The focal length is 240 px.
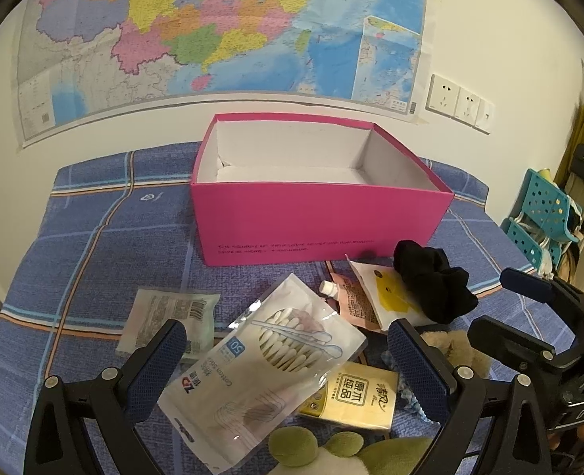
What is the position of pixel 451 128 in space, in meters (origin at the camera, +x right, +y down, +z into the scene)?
(0.372, -0.259, 0.443)

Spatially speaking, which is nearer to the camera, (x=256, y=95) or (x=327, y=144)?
(x=256, y=95)

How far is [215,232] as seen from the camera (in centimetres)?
22.3

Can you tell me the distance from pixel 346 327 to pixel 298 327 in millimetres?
38

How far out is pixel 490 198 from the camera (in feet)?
1.926

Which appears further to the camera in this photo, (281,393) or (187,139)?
(187,139)

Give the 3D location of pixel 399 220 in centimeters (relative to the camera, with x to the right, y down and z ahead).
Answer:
(11.9, -1.9, 25.2)

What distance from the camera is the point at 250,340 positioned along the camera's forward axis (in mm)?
167

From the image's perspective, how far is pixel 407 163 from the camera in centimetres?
32.8

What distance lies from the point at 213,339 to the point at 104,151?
0.441m

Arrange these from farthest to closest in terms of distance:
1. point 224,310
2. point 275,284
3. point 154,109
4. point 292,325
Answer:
point 154,109 > point 275,284 > point 224,310 > point 292,325

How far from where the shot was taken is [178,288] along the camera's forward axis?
0.220 m

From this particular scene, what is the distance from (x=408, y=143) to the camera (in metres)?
0.465

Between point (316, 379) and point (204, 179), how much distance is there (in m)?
0.219

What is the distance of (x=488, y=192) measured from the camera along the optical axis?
52.1 cm

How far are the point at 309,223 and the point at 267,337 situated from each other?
0.373ft

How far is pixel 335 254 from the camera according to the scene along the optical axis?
27.1 centimetres

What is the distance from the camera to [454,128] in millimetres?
442

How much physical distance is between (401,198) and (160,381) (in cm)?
24.6

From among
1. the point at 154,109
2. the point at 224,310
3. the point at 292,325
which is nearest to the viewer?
the point at 292,325

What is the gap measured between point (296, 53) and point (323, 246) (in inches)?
13.06

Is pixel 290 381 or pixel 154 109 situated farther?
pixel 154 109

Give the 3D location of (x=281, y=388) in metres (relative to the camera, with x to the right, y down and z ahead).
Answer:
(-0.007, 0.102, 0.144)
